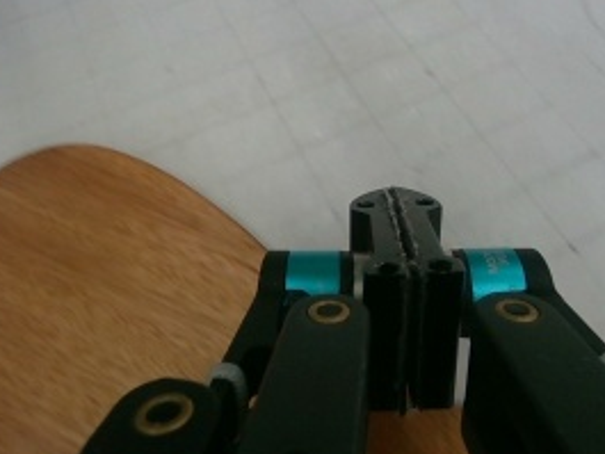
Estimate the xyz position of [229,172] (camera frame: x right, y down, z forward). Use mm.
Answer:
(-20, -15, 140)

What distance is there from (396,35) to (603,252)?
3.60 inches

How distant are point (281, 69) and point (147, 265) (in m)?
0.074

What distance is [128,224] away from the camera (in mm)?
132

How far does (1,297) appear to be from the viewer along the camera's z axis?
117 millimetres

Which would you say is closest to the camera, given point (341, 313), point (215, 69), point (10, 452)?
point (341, 313)

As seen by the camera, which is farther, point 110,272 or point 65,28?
point 65,28

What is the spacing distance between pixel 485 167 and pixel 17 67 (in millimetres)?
153

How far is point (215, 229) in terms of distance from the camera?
0.129 meters

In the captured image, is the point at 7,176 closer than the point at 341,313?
No

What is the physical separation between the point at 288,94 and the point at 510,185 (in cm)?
7.0

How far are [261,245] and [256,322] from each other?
5.6 cm

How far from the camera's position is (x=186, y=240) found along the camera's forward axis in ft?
0.421

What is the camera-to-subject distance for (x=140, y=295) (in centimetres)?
12.3

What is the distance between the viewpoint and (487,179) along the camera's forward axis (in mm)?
129

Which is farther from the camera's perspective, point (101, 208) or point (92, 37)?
point (92, 37)

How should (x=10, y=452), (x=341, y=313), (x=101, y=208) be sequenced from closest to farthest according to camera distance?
(x=341, y=313)
(x=10, y=452)
(x=101, y=208)

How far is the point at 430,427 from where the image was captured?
8.9 centimetres

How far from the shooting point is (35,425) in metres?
0.112

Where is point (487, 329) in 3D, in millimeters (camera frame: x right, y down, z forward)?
(23, 13, 61)

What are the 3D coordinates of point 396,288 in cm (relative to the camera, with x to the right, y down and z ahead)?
(1.3, 0.9, 7.0)

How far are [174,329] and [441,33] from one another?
0.397ft

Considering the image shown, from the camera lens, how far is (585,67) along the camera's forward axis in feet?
0.471
